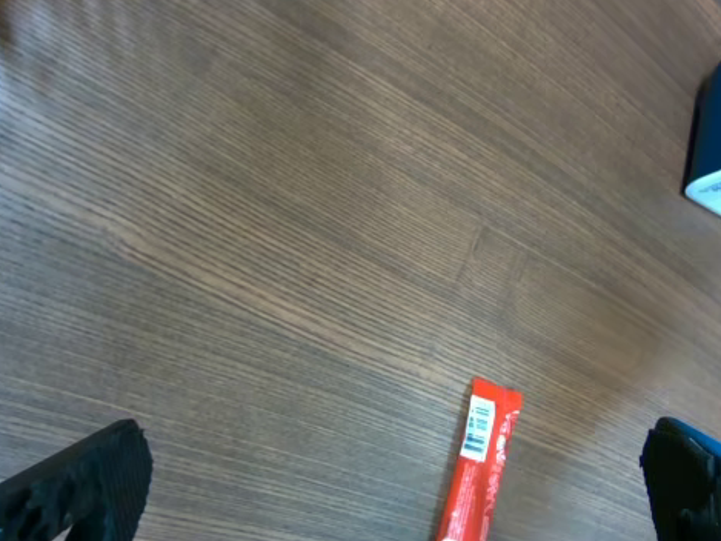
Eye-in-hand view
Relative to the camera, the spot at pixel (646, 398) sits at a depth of 13 inches.
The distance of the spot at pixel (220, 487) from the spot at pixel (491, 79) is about 10 inches.
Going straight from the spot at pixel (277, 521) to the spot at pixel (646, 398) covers 10 inches.
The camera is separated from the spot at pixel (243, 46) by 9 inches.
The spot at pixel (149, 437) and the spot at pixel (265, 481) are 2 inches apart.
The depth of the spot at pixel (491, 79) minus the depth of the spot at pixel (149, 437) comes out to 3 inches.
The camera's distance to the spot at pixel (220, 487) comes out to 9 inches.
